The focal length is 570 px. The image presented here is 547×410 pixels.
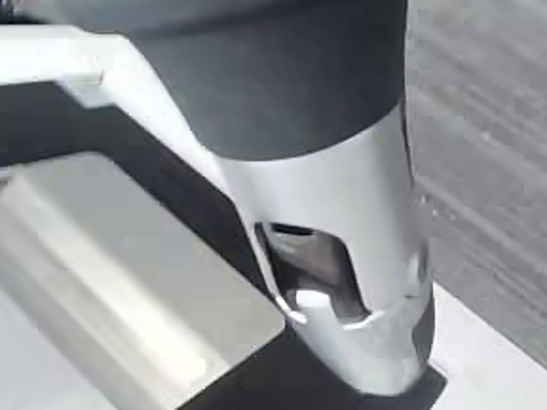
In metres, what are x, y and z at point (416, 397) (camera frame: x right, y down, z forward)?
(0.137, 0.182, 0.553)

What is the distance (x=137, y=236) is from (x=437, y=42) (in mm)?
413

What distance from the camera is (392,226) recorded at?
77 millimetres

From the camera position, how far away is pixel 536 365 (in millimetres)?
672

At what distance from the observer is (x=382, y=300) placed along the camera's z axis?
0.082m

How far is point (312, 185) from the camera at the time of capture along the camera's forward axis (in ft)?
0.225

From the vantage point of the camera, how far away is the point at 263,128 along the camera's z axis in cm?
6.5

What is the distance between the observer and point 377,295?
0.081 metres

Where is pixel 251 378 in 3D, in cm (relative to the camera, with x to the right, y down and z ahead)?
(-1.5, 14.3, 51.1)

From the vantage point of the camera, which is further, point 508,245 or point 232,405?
point 508,245

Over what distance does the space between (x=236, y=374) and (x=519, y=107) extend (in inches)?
16.50

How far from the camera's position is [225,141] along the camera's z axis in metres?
0.069

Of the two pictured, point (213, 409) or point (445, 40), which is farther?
point (445, 40)

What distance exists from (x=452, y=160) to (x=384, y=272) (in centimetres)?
66.0

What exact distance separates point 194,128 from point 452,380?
1.981ft

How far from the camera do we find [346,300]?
0.081 m

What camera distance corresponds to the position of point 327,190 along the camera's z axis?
6.9 centimetres

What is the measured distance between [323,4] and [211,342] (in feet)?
1.638

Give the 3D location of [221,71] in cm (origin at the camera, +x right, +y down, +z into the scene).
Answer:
(-0.5, -1.4, 6.0)
